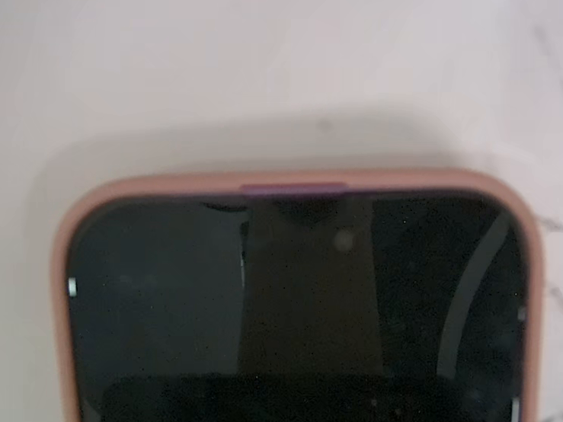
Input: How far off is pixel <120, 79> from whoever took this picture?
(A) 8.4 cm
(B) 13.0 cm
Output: (A) 8.4 cm
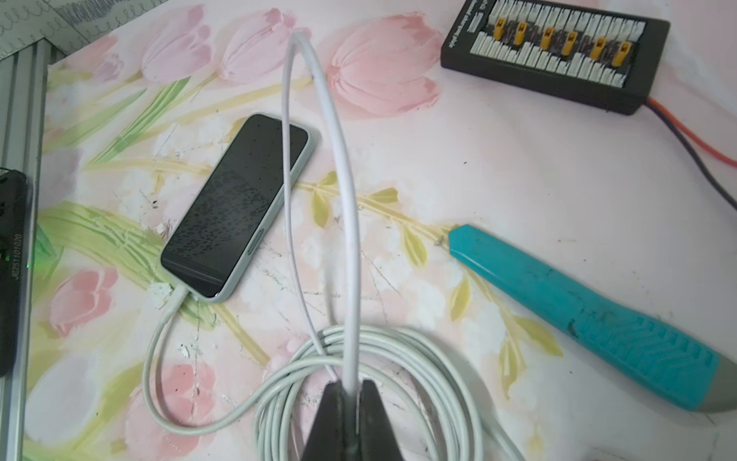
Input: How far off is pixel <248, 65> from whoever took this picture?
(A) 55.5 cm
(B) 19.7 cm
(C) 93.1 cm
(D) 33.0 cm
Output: (D) 33.0 cm
